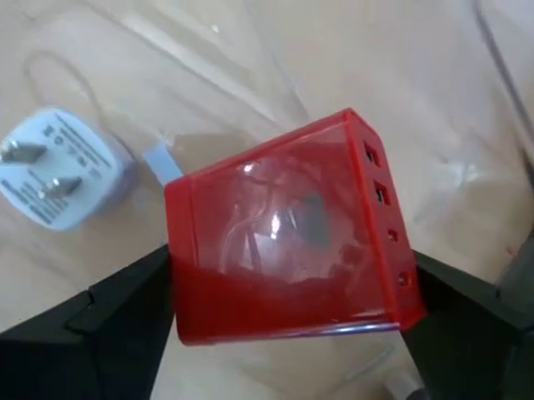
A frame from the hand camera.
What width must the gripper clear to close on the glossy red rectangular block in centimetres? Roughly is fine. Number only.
6
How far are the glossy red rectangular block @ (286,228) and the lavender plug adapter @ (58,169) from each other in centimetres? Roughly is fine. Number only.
7
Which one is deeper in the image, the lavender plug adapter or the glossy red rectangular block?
lavender plug adapter
